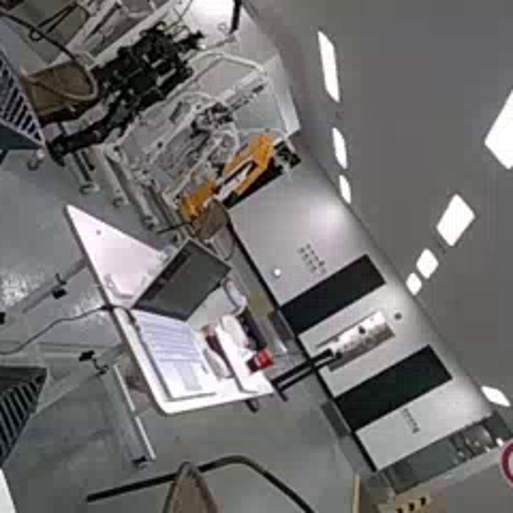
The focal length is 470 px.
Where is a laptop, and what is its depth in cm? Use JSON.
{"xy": [191, 276], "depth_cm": 128.6}
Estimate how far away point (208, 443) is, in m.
3.081
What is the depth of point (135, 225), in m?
4.364
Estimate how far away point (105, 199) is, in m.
4.031
